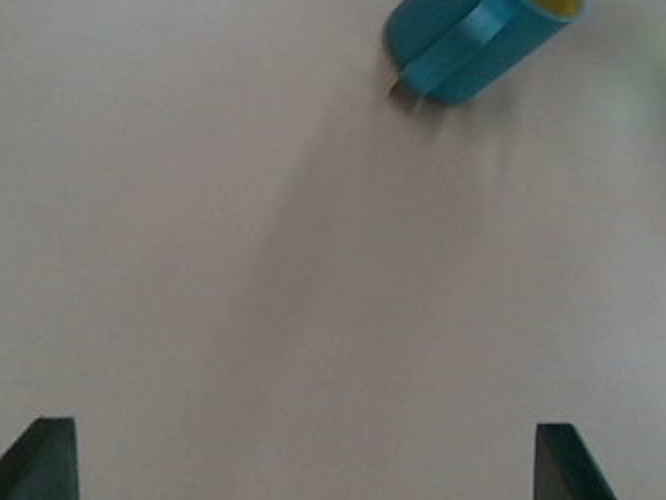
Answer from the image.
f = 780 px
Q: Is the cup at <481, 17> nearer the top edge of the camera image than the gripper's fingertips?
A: yes
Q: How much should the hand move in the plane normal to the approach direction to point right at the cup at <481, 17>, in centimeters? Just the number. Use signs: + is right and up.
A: [7.8, 10.9]
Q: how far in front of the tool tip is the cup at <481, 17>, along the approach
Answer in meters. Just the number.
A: 0.273
